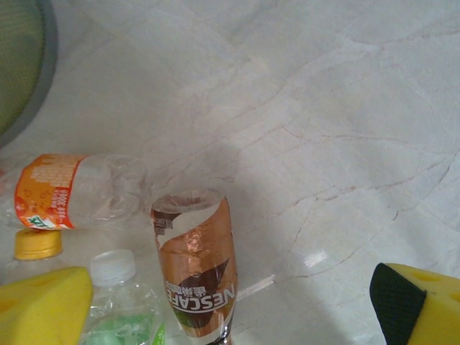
Input: Which side of the brown-labelled bottle at 195,266 is the inner side, facing the orange-labelled bottle at 47,190, in the image, right or left?
Output: left
Input: Sweeping sideways from the photo's centre, which direction gets you to the orange-labelled bottle at 47,190 before you hit the edge, left or right?
Output: left
Input: Should a centred tool travel away from or towards the left side of the frame to grab the yellow cap at 37,244?
Output: towards
Input: Calling sorted(objects, key=lambda o: o.y) on pixel coordinates with y pointing down, which is last, the white cap at 113,267 or the orange-labelled bottle at 47,190?
Output: the white cap
Input: If your gaze crosses the photo side to side and lands on the white cap at 113,267 later than the brown-labelled bottle at 195,266, which edge is it heading toward, right or left?
Output: left
Input: Suppose the white cap at 113,267 leans over sideways onto the yellow cap at 37,244. Which side of the white cap at 113,267 should be propped, right or left, camera's view?
Output: left
